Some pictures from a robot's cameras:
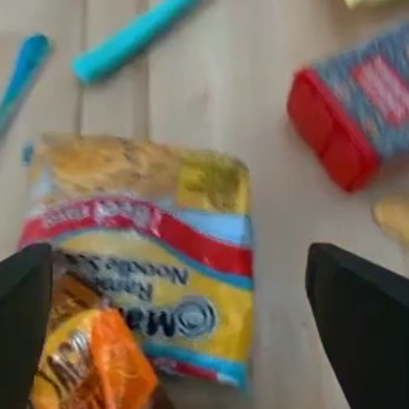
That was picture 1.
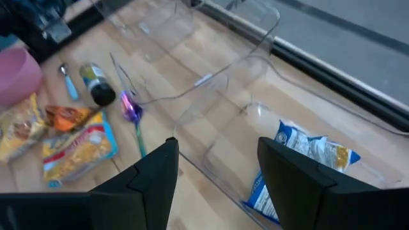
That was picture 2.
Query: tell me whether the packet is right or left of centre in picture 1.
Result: left
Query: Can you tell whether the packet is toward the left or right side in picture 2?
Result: right
